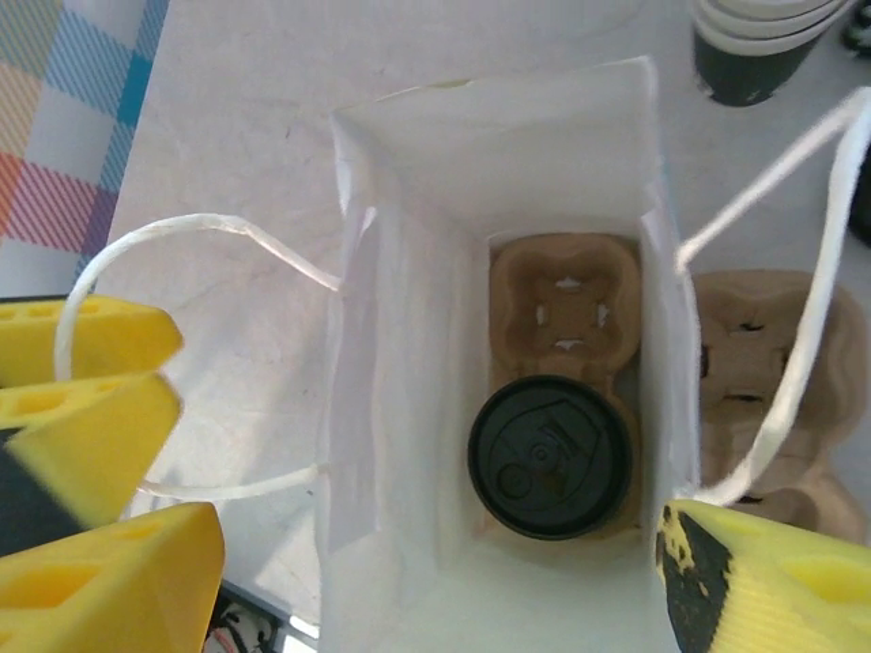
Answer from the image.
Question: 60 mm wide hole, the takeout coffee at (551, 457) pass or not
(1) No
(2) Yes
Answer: 1

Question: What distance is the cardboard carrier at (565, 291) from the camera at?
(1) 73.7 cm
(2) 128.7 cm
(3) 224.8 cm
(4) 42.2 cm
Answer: 4

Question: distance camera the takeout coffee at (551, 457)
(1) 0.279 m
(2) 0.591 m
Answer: 1

